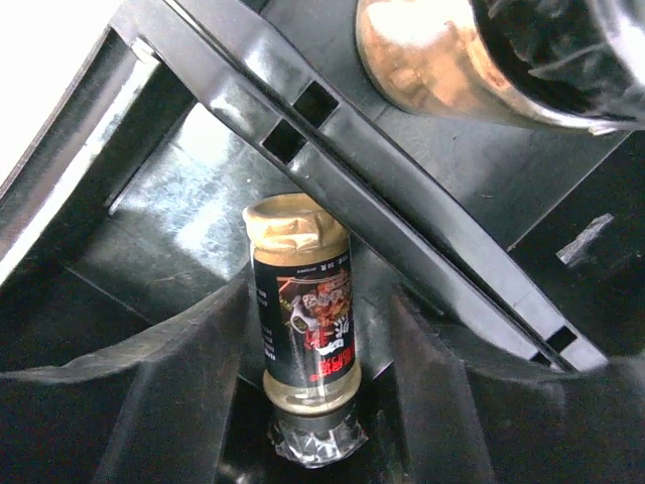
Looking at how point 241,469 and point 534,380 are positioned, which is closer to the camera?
point 534,380

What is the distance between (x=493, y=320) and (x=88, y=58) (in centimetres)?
13.2

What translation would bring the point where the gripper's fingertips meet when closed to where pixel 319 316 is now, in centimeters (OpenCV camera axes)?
(0.2, 0.7, -1.5)

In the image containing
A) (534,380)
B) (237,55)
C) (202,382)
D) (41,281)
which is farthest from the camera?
(41,281)

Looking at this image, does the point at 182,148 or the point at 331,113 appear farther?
the point at 182,148

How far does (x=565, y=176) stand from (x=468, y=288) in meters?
0.109

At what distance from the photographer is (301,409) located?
0.471ft

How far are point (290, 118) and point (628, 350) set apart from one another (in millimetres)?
118

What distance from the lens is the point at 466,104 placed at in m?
0.093

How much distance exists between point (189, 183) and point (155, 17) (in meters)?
0.072

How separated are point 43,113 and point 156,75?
0.229ft

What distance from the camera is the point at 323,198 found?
8.6 cm

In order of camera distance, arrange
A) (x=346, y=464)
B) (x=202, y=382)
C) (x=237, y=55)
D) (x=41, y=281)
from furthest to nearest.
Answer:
(x=346, y=464) → (x=41, y=281) → (x=202, y=382) → (x=237, y=55)

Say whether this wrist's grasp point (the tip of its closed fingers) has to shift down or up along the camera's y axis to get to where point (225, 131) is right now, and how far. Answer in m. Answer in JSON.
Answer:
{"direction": "up", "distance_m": 0.060}

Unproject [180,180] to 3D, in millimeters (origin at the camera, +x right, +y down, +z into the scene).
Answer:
(-59, -23, 156)

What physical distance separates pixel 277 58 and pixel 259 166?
0.082m

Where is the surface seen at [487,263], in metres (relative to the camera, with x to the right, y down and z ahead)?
(0.038, 0.006, 0.096)

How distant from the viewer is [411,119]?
0.517ft

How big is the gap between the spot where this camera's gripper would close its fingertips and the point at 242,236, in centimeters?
4.1

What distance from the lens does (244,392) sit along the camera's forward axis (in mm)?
187

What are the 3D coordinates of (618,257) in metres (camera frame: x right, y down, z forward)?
(0.101, 0.006, 0.137)

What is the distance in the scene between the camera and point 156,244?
0.537 feet

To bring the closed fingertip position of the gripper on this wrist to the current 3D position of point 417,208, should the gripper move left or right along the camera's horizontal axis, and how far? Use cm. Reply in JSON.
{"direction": "right", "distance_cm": 2.5}

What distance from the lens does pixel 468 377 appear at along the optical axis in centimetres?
6.1

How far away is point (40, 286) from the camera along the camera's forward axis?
0.147 m

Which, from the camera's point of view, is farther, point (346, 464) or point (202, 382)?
point (346, 464)

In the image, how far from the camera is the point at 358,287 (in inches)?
7.10
